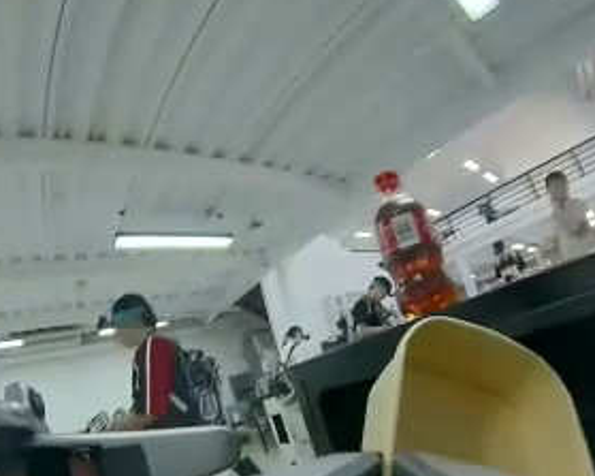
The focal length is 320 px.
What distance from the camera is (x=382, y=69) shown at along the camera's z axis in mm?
2241

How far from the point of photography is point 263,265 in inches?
183.33

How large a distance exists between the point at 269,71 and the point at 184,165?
101.6 cm

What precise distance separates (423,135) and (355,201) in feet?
3.424

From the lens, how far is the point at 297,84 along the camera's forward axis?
88.99 inches

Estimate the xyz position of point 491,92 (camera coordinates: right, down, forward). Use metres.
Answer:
(1.558, -1.304, 2.345)

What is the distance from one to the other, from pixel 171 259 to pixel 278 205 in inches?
59.76

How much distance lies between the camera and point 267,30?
183.2 centimetres

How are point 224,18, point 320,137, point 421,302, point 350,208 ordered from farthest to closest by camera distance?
1. point 350,208
2. point 320,137
3. point 224,18
4. point 421,302

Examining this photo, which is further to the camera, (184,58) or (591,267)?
(184,58)

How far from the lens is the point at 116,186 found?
2.717 meters

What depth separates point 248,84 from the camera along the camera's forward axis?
217.6 centimetres

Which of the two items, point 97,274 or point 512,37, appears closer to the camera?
point 512,37

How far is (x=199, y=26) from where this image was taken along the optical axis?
5.604ft

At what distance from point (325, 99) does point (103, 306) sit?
425.2 centimetres

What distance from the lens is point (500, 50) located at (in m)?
2.105

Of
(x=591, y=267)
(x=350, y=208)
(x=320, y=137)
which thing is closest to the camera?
(x=591, y=267)

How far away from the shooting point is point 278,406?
382.6cm

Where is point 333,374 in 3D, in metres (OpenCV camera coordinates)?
(0.030, 0.124, 0.277)

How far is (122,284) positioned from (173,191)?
2017 mm

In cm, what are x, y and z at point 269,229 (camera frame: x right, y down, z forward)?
(-35.3, -11.0, 419.9)

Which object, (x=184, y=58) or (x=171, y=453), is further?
(x=184, y=58)

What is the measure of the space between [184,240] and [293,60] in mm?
1815
